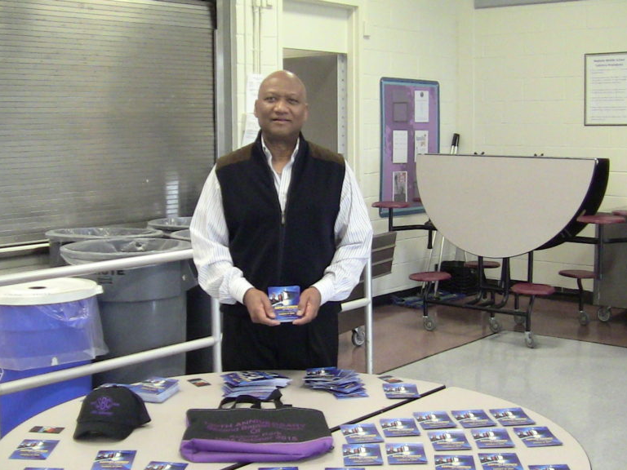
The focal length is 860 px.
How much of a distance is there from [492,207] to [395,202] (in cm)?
95

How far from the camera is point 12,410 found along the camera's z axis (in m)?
3.49

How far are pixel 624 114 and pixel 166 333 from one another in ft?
13.6

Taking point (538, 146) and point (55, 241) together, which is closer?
point (55, 241)

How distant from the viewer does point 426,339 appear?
18.7ft

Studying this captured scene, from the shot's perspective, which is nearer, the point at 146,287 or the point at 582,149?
the point at 146,287

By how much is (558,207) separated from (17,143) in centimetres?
323

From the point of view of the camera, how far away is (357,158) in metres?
6.25

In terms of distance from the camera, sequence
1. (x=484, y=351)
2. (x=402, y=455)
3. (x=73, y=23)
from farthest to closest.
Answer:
(x=484, y=351) > (x=73, y=23) > (x=402, y=455)

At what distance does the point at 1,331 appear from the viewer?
134 inches

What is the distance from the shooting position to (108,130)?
4.74 metres

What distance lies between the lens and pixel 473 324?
6.19 meters

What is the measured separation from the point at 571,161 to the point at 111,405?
4.12 metres

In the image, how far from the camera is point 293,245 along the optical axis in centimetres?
239

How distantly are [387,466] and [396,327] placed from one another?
4.30m

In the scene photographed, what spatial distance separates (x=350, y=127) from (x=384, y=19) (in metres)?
0.91

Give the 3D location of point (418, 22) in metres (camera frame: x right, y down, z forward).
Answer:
(0.83, -1.69, 6.81)

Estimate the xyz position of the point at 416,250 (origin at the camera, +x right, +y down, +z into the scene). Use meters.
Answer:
(0.84, 0.13, 7.03)

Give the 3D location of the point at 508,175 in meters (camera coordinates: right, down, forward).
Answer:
(1.27, -0.39, 5.59)

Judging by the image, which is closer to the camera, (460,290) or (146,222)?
(146,222)

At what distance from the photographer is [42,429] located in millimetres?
1971

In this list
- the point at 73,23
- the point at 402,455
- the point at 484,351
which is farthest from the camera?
the point at 484,351

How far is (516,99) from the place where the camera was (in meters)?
7.00
